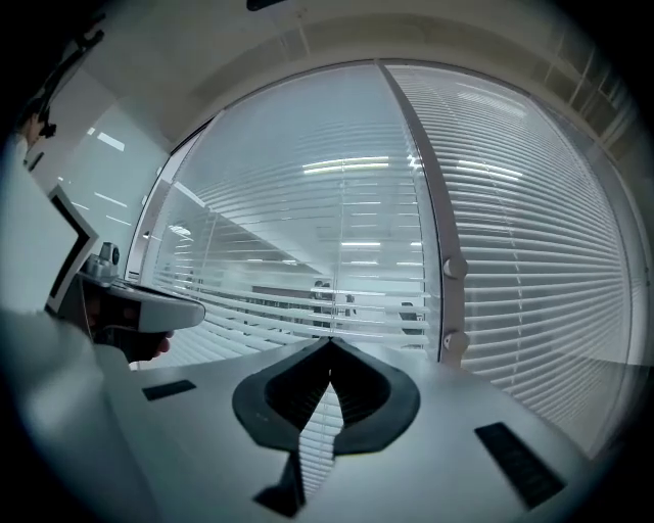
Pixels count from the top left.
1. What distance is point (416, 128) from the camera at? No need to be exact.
25 centimetres
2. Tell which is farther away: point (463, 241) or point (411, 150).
point (411, 150)
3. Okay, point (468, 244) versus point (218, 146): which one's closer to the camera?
point (468, 244)
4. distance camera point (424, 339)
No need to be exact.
18 centimetres
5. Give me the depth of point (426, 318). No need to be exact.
19 centimetres
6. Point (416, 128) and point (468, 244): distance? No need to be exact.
27 centimetres
